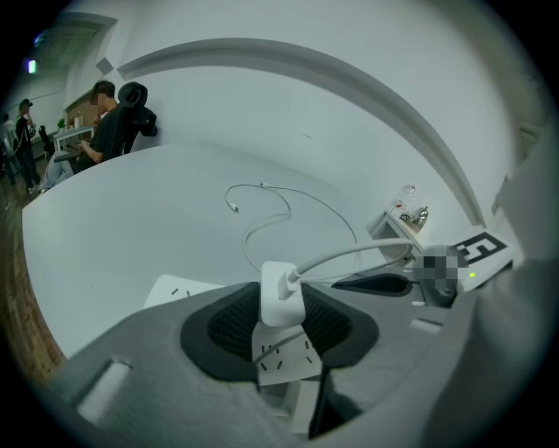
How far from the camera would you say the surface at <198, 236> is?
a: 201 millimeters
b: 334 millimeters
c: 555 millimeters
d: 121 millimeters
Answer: a
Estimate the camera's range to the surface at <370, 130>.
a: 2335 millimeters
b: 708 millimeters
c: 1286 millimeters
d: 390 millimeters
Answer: b
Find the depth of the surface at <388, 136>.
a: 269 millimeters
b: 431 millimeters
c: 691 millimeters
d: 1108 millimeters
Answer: c
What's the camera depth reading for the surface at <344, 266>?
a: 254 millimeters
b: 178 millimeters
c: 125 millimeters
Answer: a
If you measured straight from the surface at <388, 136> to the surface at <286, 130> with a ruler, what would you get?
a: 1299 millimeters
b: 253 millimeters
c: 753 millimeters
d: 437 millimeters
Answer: c
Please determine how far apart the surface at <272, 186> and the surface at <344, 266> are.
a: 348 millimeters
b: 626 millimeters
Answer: a
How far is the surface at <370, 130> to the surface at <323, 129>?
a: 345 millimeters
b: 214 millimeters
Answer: a
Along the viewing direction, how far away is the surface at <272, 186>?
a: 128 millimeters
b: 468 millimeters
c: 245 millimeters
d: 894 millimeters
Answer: b
